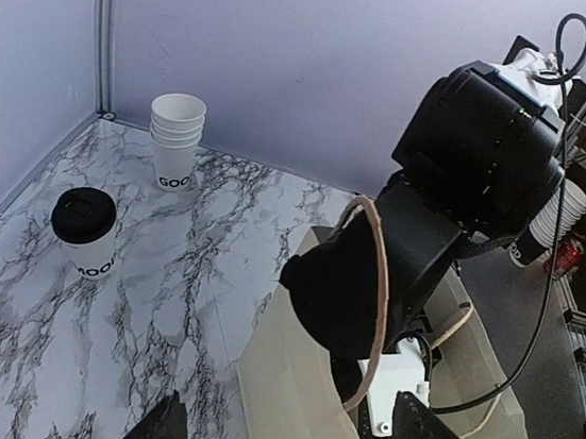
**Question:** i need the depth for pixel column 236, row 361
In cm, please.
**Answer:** 44.8 cm.

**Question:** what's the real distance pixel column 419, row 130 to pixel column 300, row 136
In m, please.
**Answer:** 0.616 m.

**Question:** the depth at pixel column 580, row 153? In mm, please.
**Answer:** 632 mm.

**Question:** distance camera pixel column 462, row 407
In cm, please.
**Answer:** 20.9 cm.

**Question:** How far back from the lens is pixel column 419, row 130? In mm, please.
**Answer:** 178 mm.

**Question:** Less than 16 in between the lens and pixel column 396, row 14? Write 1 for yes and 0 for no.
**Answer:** 0

